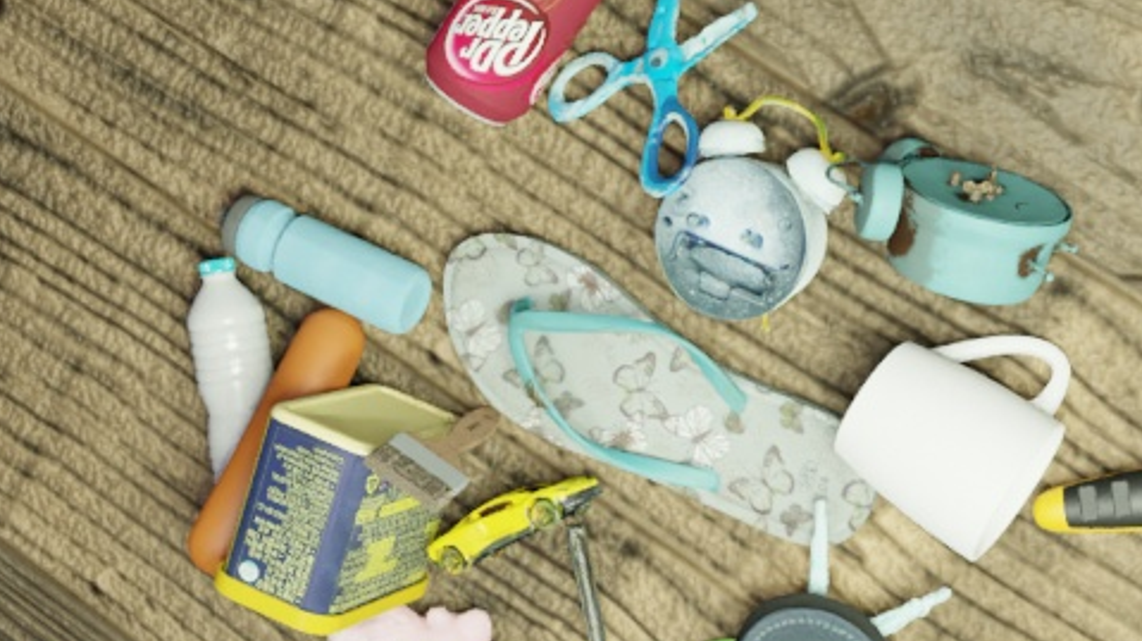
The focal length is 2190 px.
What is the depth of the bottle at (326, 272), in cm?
122.1
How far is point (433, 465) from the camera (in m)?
1.146
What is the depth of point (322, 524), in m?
1.145
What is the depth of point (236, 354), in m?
1.226
